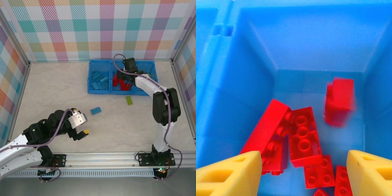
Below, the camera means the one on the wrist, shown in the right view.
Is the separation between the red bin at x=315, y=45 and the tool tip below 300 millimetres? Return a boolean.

True

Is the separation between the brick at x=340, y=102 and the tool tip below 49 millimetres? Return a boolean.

False

